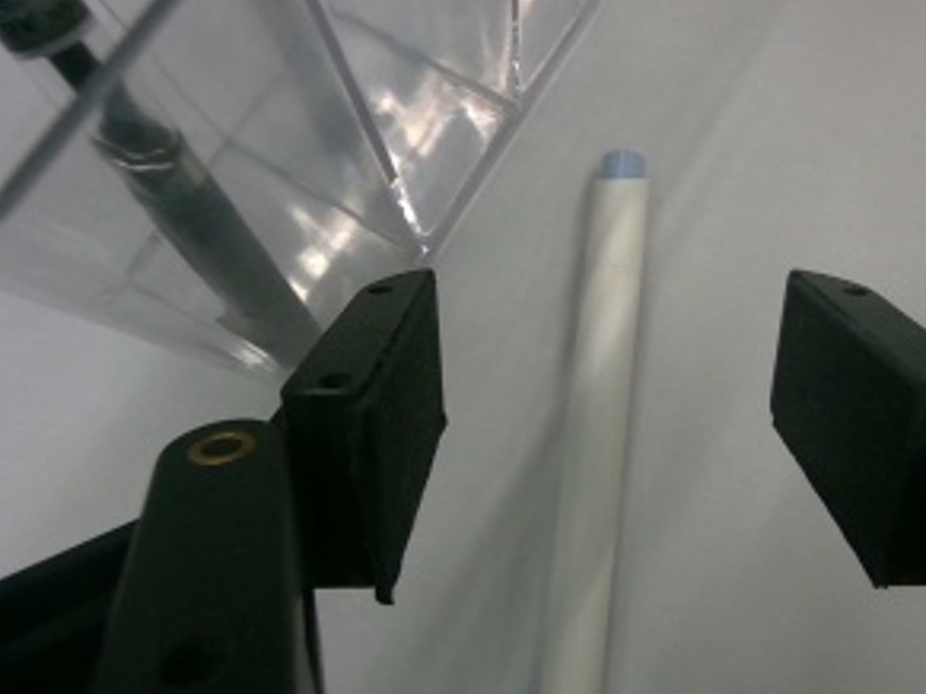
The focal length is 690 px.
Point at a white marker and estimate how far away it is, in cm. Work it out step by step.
Pixel: (606, 323)
Edges: (565, 441), (625, 446)
Apparent size = √((625 - 565)² + (446 - 441)²) = 60 px
Real size ≈ 1.3 cm
Distance = focal length · real size / apparent size = 690 · 1.3 / 60 = 14.9 cm
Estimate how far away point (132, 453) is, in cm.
15.2
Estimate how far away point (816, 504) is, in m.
0.15
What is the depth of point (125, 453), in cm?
15.2
